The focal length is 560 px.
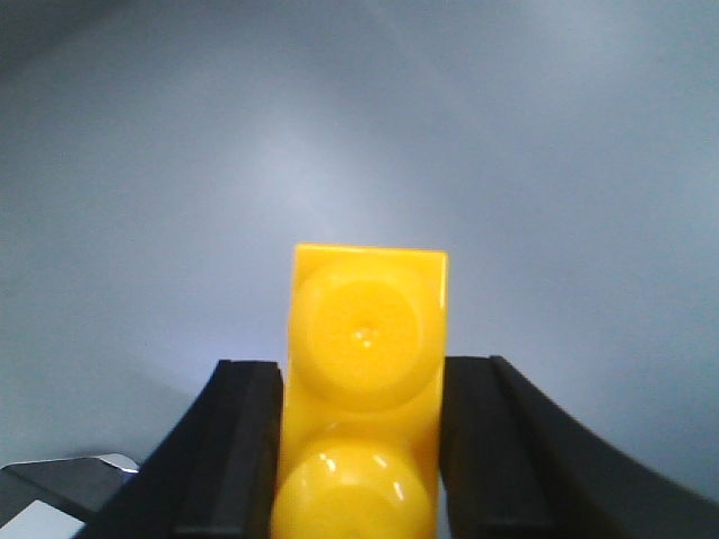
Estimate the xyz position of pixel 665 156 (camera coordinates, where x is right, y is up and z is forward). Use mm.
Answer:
(683, 254, 1257)

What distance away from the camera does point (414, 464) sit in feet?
0.37

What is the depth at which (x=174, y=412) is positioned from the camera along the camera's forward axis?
104.9cm

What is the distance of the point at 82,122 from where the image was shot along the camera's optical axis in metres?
1.19

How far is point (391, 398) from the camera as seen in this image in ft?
0.37

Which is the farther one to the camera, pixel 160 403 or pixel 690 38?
pixel 690 38

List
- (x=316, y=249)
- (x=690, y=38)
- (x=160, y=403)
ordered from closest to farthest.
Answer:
1. (x=316, y=249)
2. (x=160, y=403)
3. (x=690, y=38)

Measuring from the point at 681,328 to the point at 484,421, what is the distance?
4.044 ft

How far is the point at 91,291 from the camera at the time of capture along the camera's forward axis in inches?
43.25

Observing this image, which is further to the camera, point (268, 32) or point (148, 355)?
point (268, 32)

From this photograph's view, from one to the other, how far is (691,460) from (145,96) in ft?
4.36

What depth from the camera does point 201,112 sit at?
1.22 meters

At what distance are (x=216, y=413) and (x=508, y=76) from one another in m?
1.33

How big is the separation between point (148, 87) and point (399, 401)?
1278 mm

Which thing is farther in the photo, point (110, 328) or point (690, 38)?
point (690, 38)

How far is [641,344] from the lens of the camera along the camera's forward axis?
1.14 metres

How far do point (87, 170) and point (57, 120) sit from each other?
139mm

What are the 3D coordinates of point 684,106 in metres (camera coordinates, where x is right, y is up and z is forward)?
(0.749, 0.377, 1.294)

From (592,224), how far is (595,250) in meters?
0.06

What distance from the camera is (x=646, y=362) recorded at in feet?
3.71

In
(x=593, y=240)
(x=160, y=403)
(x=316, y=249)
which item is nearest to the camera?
(x=316, y=249)

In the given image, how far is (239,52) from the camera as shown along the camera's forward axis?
1.26 metres

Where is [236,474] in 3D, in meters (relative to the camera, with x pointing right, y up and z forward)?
(-0.019, -0.032, 0.088)
